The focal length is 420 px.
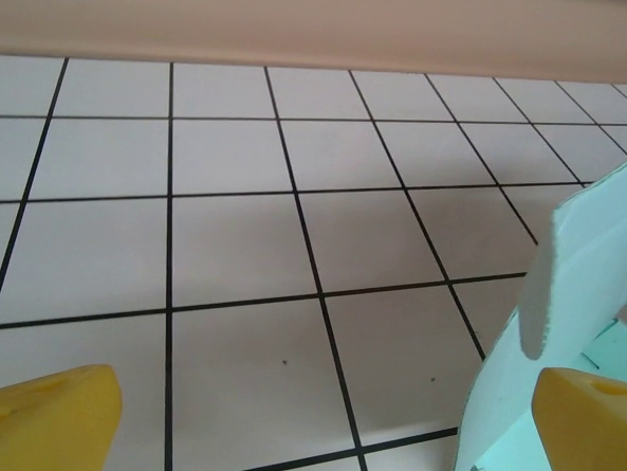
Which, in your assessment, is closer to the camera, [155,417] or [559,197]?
[155,417]

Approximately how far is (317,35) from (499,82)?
0.244 metres

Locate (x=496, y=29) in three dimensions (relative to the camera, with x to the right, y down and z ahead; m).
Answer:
(0.233, -0.263, 0.525)

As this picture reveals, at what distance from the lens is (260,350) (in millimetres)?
257

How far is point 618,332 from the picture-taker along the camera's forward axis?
0.257 m

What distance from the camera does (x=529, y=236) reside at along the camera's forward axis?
1.178 ft

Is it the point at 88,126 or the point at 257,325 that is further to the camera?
the point at 88,126

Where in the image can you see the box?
(588, 254)

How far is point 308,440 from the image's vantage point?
22.8 centimetres

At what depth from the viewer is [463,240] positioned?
34.4 cm

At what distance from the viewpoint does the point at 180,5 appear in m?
0.438

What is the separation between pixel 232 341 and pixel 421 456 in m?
0.128

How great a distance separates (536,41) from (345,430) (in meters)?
0.559

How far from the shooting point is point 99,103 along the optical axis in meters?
0.384

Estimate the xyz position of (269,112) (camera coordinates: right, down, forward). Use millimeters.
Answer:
(-44, -121, 414)

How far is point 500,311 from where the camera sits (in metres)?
0.303

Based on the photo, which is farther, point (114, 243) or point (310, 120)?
point (310, 120)

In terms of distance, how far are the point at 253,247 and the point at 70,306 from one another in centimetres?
12.1
